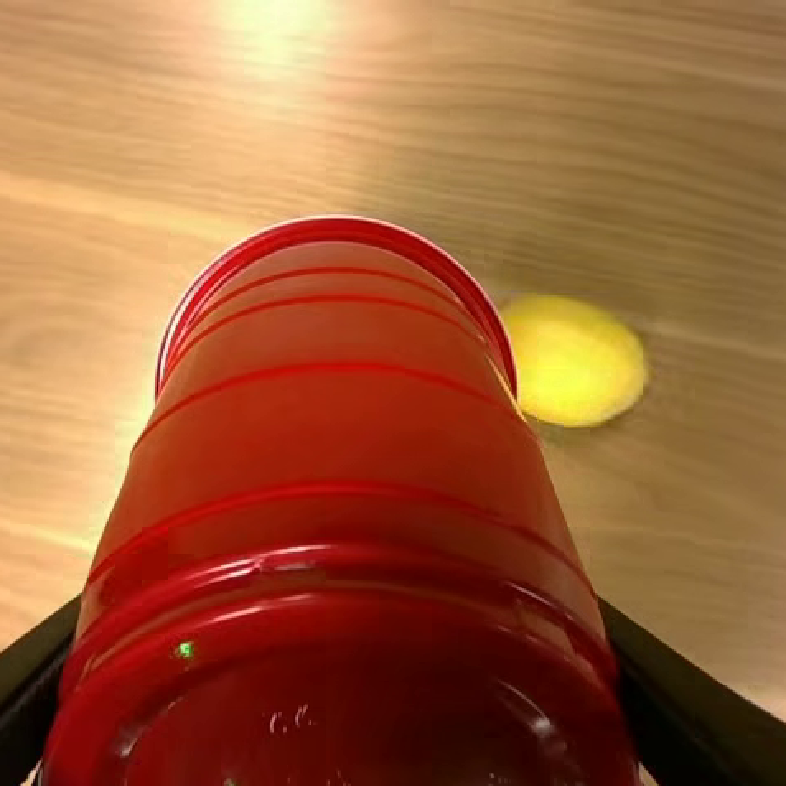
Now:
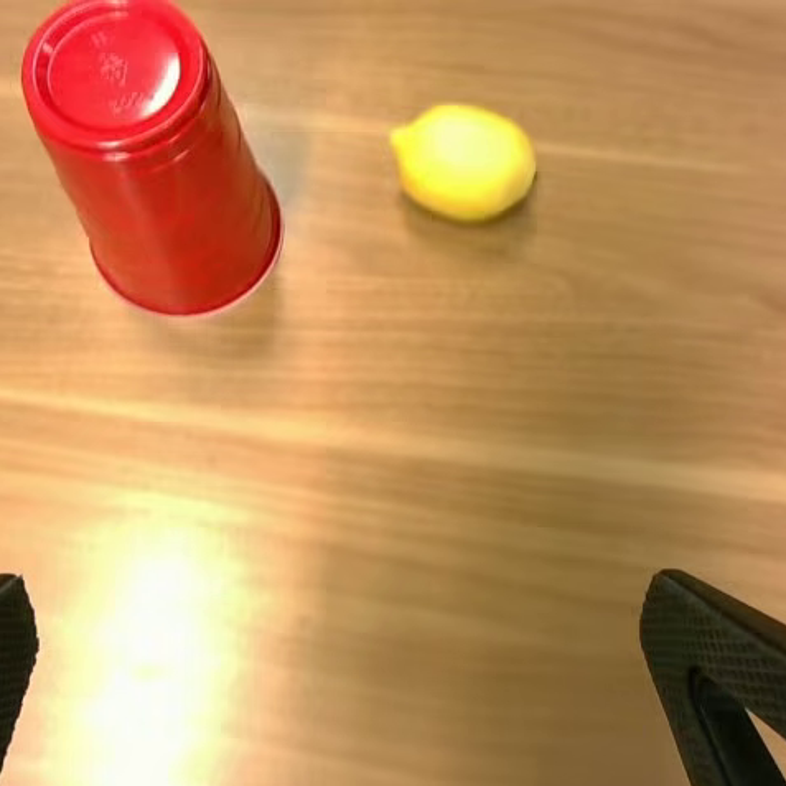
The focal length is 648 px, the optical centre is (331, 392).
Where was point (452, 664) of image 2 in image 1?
out of view
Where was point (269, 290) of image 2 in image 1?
hidden
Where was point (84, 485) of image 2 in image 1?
hidden
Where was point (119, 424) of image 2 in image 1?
hidden
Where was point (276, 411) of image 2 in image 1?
hidden
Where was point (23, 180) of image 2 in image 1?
[73, 316]
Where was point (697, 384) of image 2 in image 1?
[755, 611]
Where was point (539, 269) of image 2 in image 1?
[622, 475]
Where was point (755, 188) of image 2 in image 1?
out of view
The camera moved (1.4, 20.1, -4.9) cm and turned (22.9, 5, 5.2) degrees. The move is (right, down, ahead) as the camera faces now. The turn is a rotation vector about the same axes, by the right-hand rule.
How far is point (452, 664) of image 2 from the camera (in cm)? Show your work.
Same point in image 1: out of view, so can't triangulate
Depth ≈ 27.4 cm
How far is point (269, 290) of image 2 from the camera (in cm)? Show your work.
Same point in image 1: hidden, so can't triangulate
Depth ≈ 31.3 cm
